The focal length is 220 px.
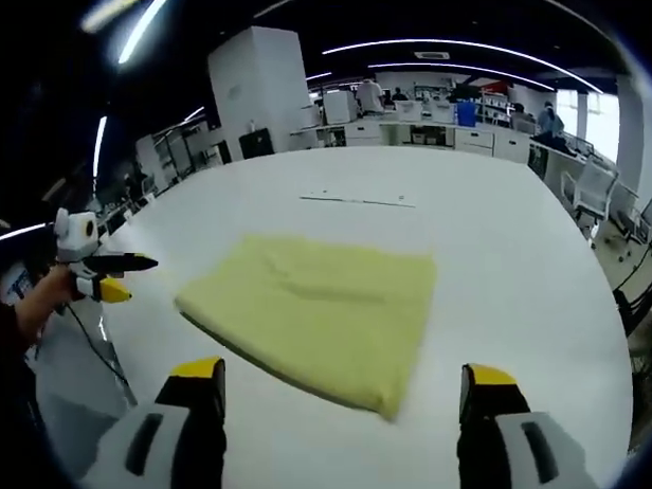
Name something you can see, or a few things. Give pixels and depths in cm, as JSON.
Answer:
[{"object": "yellow garment", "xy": [319, 313], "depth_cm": 26.2}, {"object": "white table", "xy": [518, 276], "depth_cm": 23.4}]

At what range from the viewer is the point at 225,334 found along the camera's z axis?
257 millimetres

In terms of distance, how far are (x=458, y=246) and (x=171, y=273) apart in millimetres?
574

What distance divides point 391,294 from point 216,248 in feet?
1.248

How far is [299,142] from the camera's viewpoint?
9.535ft

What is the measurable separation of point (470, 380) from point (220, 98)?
3.699 metres

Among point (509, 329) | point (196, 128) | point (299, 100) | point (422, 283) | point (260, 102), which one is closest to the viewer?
point (509, 329)

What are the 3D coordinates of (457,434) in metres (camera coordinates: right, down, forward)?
(0.112, 0.163, 0.114)

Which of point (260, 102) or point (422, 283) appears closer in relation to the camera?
point (422, 283)

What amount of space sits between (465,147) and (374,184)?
1.829 metres

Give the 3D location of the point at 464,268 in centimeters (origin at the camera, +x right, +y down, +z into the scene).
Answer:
(19.8, 3.2, 27.6)

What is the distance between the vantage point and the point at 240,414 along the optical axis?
168mm

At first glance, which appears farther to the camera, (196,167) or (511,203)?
(196,167)

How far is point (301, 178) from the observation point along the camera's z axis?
735 millimetres

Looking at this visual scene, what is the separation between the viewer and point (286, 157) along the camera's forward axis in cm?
112.0

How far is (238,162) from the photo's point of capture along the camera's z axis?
55.12 inches

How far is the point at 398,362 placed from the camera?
0.191m

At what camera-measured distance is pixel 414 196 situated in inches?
18.93
